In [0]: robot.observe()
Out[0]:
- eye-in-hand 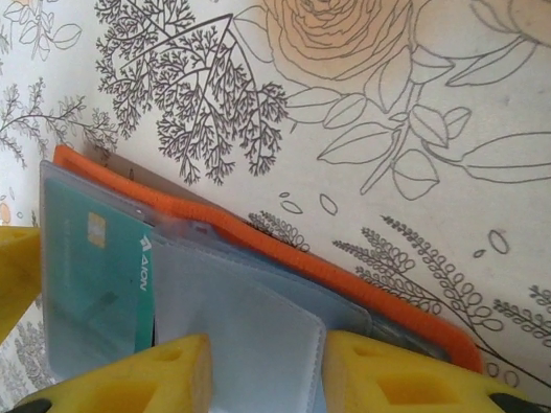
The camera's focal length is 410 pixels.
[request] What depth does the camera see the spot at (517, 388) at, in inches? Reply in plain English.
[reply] The depth of the spot at (517, 388) is 3.0 inches.
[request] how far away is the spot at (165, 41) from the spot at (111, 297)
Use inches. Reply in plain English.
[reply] As the crow flies, the spot at (111, 297) to the spot at (165, 41) is 3.2 inches.
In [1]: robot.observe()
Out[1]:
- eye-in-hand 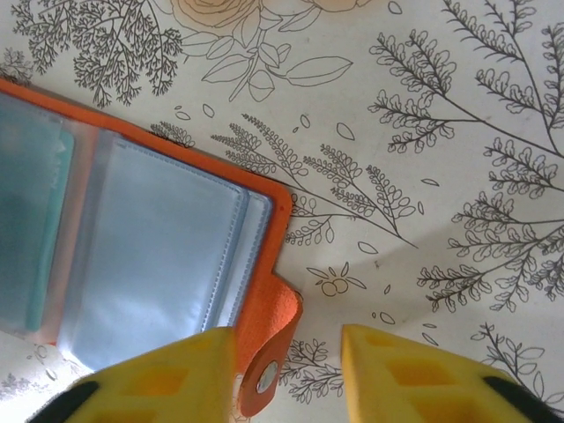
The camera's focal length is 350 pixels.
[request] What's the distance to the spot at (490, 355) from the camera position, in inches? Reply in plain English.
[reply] The distance between the lens and the spot at (490, 355) is 4.0 inches.
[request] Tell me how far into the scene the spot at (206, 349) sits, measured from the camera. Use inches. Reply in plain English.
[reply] Measured from the camera, the spot at (206, 349) is 3.0 inches away.
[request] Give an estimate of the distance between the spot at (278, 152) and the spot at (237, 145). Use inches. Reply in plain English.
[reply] Going straight from the spot at (278, 152) to the spot at (237, 145) covers 0.6 inches.
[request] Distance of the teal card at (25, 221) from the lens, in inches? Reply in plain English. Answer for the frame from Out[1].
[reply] The teal card at (25, 221) appears at a camera distance of 5.3 inches.
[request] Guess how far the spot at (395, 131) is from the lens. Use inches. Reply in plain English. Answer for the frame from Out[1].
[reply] Along the camera's viewing axis, the spot at (395, 131) is 4.0 inches out.
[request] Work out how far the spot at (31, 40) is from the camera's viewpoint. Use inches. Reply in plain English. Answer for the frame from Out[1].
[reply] Along the camera's viewing axis, the spot at (31, 40) is 5.4 inches out.
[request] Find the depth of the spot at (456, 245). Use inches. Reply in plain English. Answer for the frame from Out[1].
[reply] The estimated depth of the spot at (456, 245) from the camera is 4.0 inches.
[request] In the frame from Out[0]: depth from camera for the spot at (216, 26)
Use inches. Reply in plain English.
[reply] The depth of the spot at (216, 26) is 4.0 inches.
